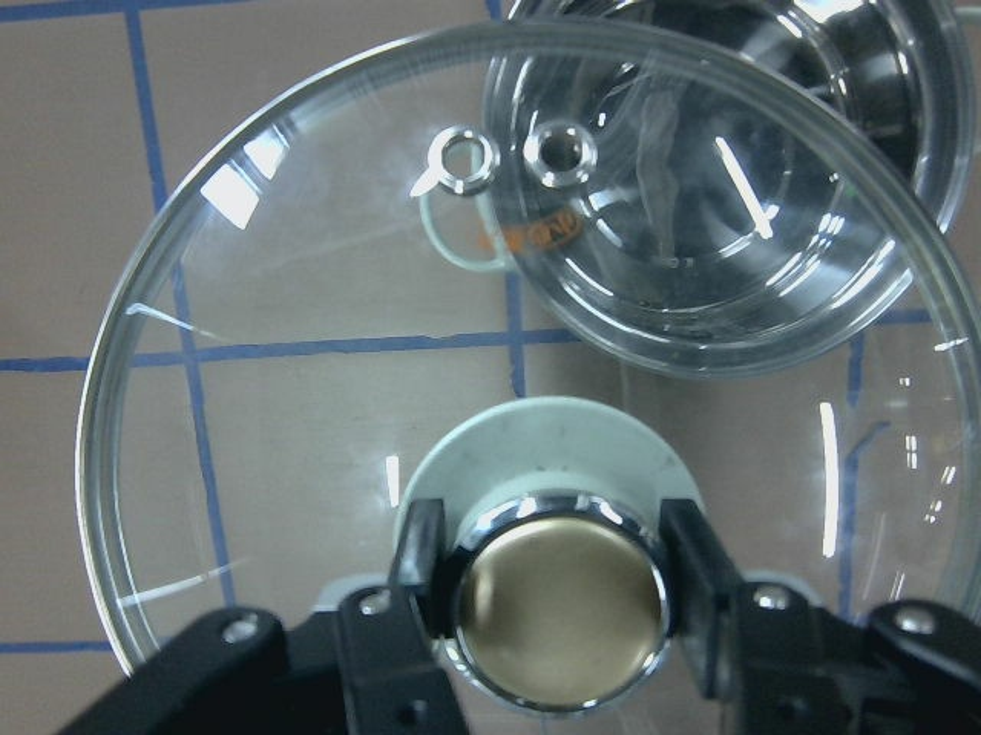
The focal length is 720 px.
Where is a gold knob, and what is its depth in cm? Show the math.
Location: (561, 602)
Edges: (490, 540), (632, 682)
Apparent size = √((632 − 490)² + (682 − 540)²) = 201 px
Real size ≈ 3.6 cm
Depth = focal length × real size ÷ apparent size = 720 × 3.6 ÷ 201 = 12.9 cm
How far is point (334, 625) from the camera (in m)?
0.106
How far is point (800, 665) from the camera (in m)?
0.090
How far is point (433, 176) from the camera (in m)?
0.235
